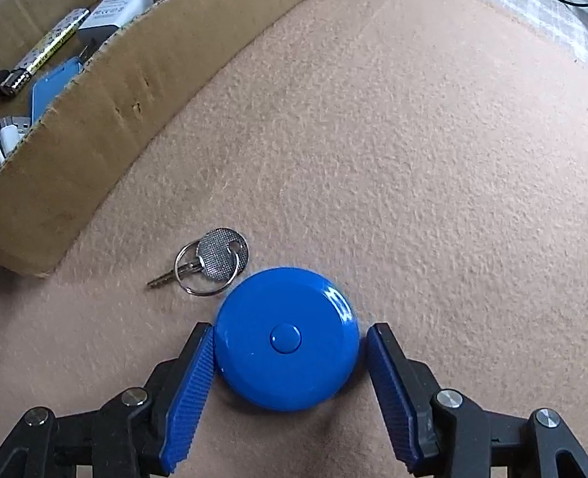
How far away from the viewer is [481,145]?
15.0cm

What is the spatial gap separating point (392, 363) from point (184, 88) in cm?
14.0

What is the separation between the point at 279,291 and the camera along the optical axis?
0.374 feet

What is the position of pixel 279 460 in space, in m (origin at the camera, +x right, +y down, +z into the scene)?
(-0.005, 0.083, 0.111)

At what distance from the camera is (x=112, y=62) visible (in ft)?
0.306

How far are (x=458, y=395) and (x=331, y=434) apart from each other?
0.059 m

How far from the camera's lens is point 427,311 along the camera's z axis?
127 mm

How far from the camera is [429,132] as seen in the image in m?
0.151

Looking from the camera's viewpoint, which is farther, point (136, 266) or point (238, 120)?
point (238, 120)

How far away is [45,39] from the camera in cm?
16.5

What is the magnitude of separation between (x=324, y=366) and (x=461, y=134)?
0.412 ft

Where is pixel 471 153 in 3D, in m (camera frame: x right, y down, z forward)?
(0.085, -0.041, 0.148)

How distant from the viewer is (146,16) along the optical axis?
9.2cm

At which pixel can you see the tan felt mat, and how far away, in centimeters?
(458,189), 14.2 centimeters

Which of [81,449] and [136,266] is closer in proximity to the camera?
[81,449]

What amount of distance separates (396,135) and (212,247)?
9.5 cm

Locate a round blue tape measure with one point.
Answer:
[286,339]

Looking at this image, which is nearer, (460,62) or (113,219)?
(113,219)

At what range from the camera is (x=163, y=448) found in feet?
0.202

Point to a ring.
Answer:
(211, 266)

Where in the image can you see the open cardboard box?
(154, 76)
